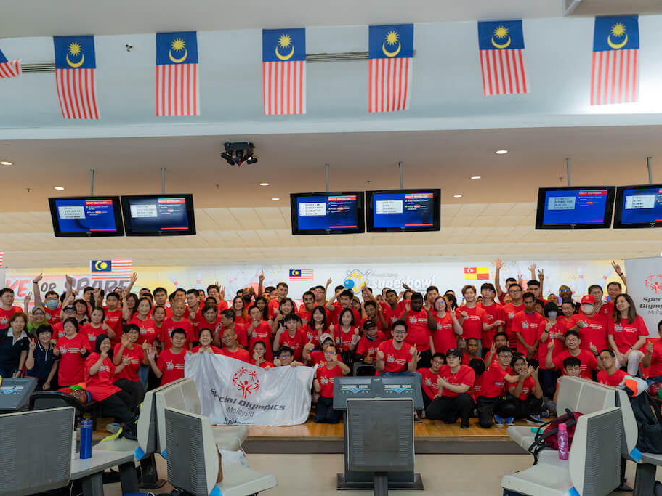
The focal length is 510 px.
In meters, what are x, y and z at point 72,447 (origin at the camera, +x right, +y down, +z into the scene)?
(-1.75, 1.35, 3.42)

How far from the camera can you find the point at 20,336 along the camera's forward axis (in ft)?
21.3

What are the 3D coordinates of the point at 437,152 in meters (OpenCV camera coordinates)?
(1.22, -1.09, 5.86)

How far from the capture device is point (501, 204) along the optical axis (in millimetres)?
10245

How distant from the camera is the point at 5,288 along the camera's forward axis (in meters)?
6.97

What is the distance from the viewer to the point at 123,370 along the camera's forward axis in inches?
239

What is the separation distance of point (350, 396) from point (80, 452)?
2.17 metres

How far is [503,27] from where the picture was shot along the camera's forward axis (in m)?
4.49

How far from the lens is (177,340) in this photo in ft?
20.3

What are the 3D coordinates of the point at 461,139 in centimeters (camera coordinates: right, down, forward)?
(136, -114, 538)

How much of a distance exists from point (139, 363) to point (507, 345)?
4.68 m

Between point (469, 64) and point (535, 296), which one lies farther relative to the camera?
point (535, 296)

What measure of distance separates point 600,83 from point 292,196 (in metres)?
3.23

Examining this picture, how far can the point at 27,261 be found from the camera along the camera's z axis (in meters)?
16.9

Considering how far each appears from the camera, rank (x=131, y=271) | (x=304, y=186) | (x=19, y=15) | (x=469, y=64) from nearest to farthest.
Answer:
(x=19, y=15), (x=469, y=64), (x=304, y=186), (x=131, y=271)

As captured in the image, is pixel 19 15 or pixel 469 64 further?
pixel 469 64

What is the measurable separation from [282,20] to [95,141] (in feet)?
7.78

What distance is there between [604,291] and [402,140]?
43.3 ft

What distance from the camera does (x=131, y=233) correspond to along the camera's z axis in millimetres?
6047

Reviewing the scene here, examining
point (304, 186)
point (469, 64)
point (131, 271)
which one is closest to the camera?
point (469, 64)

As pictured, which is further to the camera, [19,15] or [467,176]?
[467,176]

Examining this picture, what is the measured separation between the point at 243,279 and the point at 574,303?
412 inches

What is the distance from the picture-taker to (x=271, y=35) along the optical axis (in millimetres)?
4543
